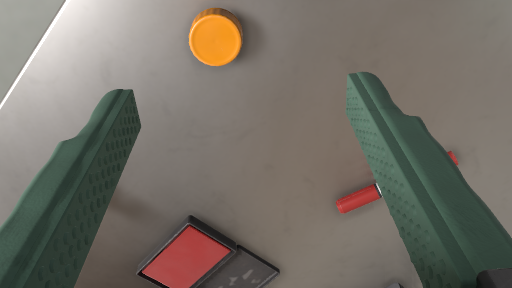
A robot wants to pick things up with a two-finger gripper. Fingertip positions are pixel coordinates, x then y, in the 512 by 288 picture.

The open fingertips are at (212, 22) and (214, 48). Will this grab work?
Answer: No

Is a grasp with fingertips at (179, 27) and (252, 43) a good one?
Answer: Yes

